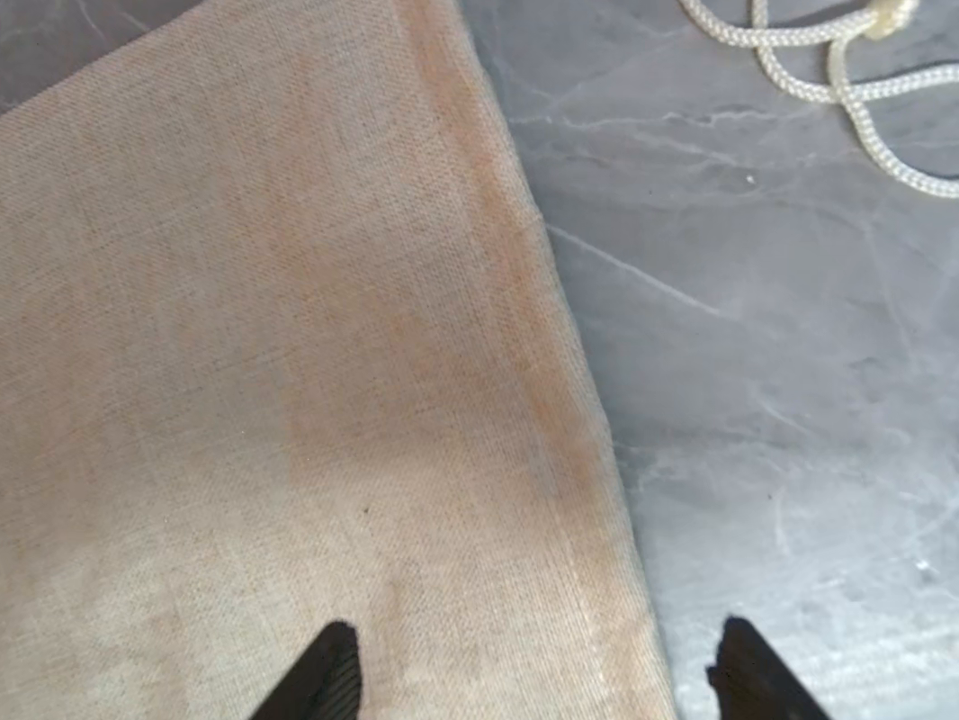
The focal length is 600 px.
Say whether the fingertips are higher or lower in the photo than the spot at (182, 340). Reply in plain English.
The fingertips are lower in the photo.
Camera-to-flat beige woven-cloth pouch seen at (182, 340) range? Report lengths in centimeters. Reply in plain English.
Depth: 16.8 cm.
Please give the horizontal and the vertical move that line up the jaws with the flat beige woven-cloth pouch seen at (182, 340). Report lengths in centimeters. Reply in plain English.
Shift 10.0 cm to the left and 0.5 cm up.
